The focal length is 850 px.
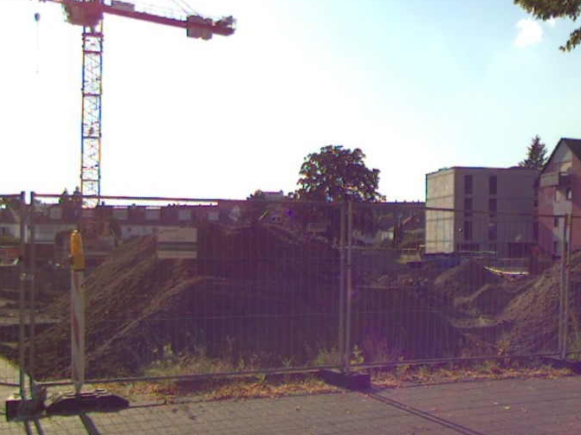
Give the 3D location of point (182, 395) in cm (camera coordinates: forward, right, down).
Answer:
(847, -107, 171)

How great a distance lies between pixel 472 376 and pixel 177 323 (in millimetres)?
6079

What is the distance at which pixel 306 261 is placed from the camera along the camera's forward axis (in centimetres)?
1695

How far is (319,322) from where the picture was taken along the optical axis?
589 inches

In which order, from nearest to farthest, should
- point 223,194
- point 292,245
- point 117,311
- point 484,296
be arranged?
point 223,194, point 117,311, point 292,245, point 484,296

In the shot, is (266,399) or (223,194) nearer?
(266,399)

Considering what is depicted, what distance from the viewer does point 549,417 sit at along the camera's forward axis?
24.7 feet

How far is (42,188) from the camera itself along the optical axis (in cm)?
833

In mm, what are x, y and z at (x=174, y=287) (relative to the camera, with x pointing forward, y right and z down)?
(15334, -2062, 1213)

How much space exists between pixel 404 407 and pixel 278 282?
7.97 meters

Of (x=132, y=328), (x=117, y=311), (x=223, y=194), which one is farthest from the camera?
(x=117, y=311)

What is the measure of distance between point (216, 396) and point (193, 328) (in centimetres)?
577

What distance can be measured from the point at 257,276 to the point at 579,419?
8917mm

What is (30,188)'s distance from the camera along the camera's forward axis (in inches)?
329

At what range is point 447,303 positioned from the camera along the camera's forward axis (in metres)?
29.3

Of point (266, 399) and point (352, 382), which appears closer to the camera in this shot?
point (266, 399)

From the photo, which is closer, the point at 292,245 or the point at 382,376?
the point at 382,376

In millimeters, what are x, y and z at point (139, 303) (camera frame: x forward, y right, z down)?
(15595, -2722, 1517)

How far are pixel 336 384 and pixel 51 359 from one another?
754 cm

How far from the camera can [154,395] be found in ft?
28.0

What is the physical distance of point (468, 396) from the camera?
857 centimetres

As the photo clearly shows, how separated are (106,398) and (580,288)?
20027 mm

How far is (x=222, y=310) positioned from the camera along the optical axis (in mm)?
14613
